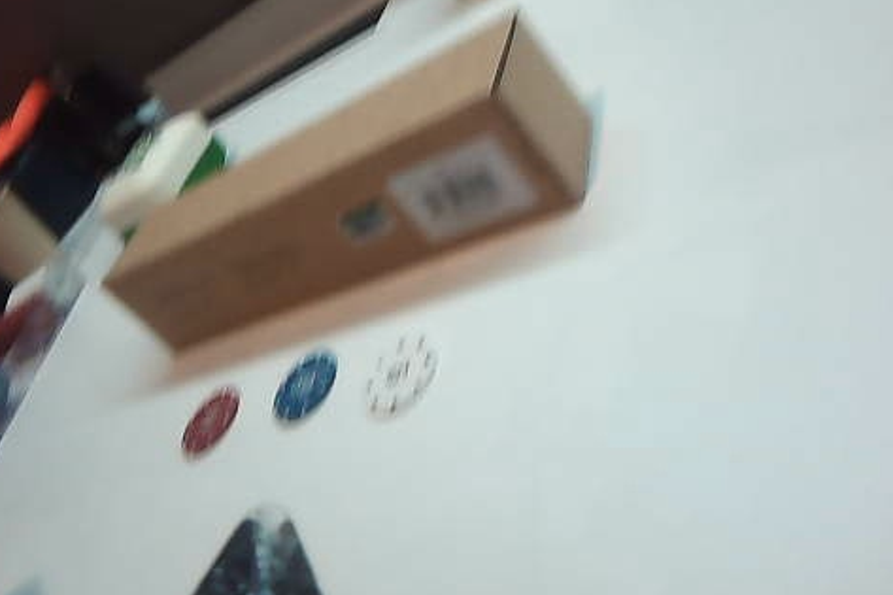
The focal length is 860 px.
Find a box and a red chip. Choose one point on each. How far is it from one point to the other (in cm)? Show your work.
Box: pixel (469, 148), depth: about 36.8 cm
Red chip: pixel (212, 418), depth: about 45.2 cm
Offset across the image: about 18.5 cm
Depth offset = 45.2 - 36.8 = 8.4 cm
Total distance = sqrt(offset across the image^2 + depth offset^2) = sqrt(18.5^2 + 8.4^2) = 20.3 cm
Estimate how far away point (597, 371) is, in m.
0.30
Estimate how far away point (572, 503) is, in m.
0.27
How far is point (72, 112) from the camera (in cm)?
101.4
